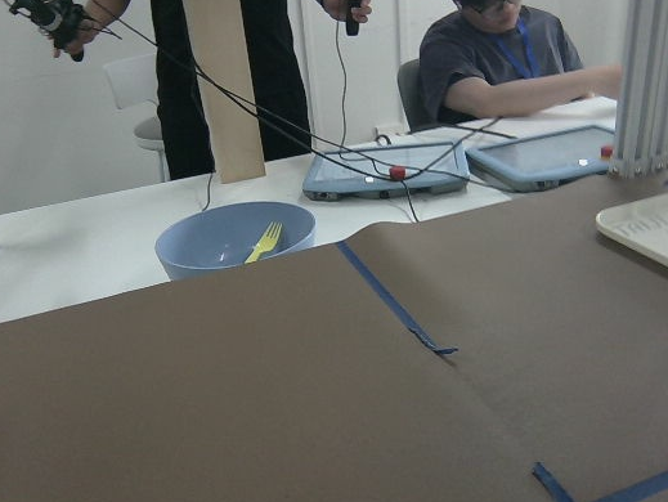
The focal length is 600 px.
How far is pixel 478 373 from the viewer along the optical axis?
420 millimetres

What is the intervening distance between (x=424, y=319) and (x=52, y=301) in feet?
1.88

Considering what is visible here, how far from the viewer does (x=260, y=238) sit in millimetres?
772

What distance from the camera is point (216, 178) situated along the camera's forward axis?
1.09 metres

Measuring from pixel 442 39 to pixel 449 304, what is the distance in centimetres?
93.8

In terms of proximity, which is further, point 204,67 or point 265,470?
point 204,67

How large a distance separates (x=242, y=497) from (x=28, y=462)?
17.3 centimetres

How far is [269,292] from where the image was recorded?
55.7cm

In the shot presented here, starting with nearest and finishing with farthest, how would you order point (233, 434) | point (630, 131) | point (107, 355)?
point (233, 434), point (107, 355), point (630, 131)

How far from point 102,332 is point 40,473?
156mm

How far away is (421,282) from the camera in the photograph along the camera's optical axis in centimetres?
52.5

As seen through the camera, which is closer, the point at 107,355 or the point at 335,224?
the point at 107,355

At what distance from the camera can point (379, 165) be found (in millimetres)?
995

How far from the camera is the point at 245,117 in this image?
3.373 ft

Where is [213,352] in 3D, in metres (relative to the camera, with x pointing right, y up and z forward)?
(-0.100, -0.084, 0.496)

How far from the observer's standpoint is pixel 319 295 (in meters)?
0.54

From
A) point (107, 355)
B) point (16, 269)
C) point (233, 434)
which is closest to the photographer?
point (233, 434)

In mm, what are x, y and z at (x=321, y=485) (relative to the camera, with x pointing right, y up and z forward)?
(-8, -144, 366)

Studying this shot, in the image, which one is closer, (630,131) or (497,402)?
(497,402)

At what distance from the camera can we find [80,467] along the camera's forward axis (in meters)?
0.42

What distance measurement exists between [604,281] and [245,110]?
0.71 metres

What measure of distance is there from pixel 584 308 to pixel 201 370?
30.3 centimetres

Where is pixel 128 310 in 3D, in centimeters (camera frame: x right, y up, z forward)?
(-19.7, -5.7, 57.4)
